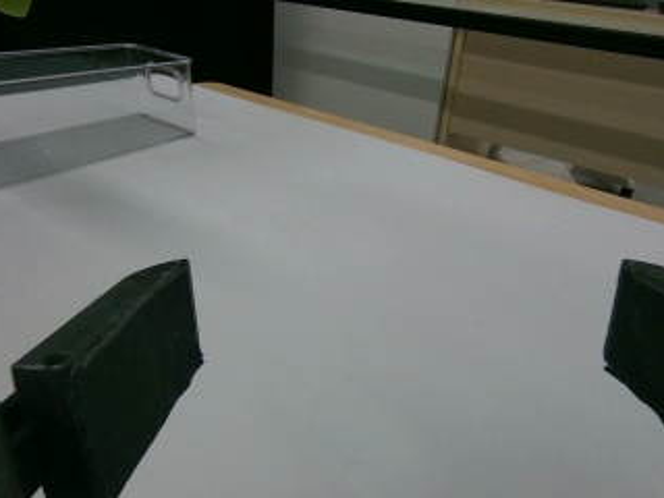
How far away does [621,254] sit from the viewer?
12.31 inches

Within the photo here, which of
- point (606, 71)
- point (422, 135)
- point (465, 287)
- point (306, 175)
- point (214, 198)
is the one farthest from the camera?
point (422, 135)

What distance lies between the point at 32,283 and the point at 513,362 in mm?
260

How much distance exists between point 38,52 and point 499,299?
17.33 inches

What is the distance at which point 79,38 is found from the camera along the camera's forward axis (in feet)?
3.846

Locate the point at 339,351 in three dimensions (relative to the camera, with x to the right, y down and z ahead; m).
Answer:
(0.004, 0.051, 0.222)

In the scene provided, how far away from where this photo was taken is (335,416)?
19.1 centimetres

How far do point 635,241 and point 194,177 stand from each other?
35.6 centimetres

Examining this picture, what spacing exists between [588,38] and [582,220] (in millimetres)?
786

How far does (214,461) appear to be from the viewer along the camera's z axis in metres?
0.173

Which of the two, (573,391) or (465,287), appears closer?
(573,391)

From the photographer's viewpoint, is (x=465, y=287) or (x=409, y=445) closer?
(x=409, y=445)

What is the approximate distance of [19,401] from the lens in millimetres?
60

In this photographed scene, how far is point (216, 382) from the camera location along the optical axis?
20.4 centimetres

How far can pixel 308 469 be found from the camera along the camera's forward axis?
170 mm

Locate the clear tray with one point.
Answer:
[46, 115]

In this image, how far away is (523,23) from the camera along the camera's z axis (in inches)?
38.70

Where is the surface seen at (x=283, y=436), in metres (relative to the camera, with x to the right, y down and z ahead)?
(-0.019, 0.075, 0.182)
